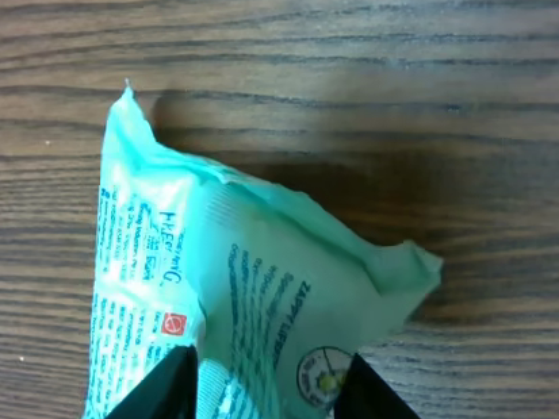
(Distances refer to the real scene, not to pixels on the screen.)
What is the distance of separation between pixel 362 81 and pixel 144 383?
80mm

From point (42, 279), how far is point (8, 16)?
0.077 meters

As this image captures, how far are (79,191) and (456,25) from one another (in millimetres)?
108

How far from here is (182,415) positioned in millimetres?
80

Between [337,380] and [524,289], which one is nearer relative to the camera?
[337,380]

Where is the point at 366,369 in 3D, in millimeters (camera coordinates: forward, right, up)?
(80, 16, -29)

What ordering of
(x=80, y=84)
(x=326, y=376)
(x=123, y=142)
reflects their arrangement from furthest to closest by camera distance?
(x=80, y=84) → (x=123, y=142) → (x=326, y=376)

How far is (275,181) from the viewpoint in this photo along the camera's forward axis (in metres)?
0.113

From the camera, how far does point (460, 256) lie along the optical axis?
108 mm

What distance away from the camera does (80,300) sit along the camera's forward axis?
132mm

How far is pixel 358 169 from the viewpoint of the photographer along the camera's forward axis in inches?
4.30

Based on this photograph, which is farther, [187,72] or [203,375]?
[187,72]

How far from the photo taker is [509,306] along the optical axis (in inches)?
4.26

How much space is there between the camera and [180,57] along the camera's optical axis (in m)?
0.113

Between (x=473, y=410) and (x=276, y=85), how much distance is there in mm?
98

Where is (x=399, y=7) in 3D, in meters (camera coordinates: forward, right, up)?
(0.101, 0.028, 0.046)

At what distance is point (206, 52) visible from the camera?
11.1 centimetres

